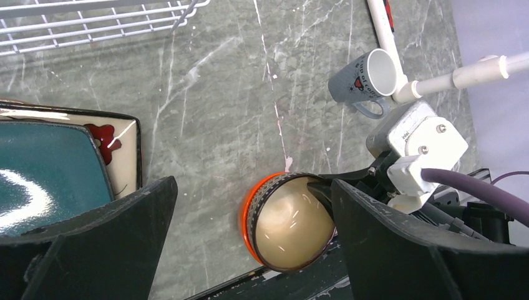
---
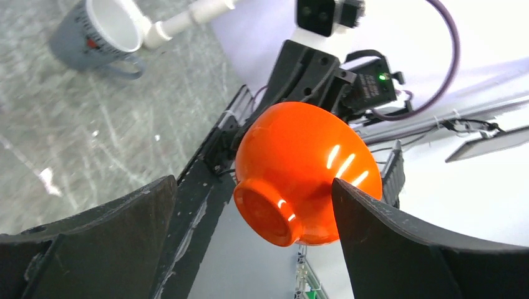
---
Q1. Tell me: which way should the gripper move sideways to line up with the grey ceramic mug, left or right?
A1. left

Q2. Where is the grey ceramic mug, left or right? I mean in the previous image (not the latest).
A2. right

